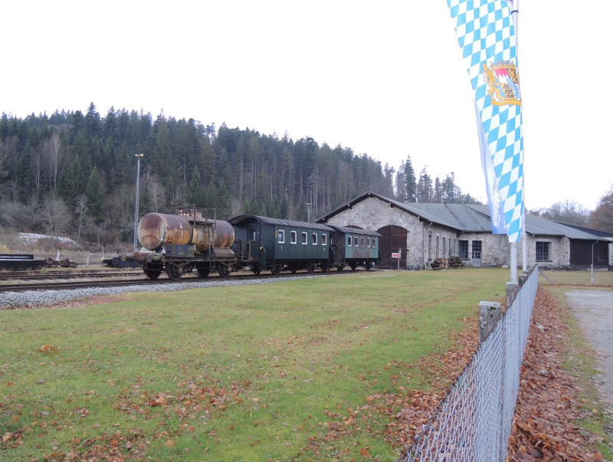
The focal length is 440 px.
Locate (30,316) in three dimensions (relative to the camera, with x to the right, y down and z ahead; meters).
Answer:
(-6.17, 1.92, 9.73)

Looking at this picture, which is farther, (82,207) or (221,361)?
(82,207)

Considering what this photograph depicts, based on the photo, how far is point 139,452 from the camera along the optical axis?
4.08 m

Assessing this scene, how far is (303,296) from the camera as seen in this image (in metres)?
14.7

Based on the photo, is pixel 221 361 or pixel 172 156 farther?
pixel 172 156

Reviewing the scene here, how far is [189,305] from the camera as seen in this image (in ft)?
39.5

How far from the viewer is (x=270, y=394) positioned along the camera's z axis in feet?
18.0

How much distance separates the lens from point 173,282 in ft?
61.9

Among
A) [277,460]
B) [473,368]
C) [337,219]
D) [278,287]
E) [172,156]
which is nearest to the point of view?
[473,368]

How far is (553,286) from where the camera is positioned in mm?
23609

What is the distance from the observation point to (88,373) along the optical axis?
5.99m

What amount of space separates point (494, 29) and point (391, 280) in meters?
17.2

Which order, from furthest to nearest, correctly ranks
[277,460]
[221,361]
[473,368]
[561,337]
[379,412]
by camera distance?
[561,337] > [221,361] > [379,412] > [277,460] > [473,368]

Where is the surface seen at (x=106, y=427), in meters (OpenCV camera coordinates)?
(-2.06, 2.03, 4.48)

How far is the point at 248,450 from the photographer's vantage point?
13.7 ft

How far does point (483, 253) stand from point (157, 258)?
37.2m

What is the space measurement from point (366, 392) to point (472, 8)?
694 cm

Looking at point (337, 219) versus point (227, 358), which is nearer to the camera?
point (227, 358)

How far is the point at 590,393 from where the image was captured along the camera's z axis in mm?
6156

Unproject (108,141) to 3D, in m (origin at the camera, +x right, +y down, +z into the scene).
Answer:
(-34.87, -15.78, 76.62)

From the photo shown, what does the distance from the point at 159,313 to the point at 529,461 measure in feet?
28.0

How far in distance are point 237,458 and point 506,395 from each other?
2686mm

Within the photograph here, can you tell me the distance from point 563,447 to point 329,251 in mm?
25926
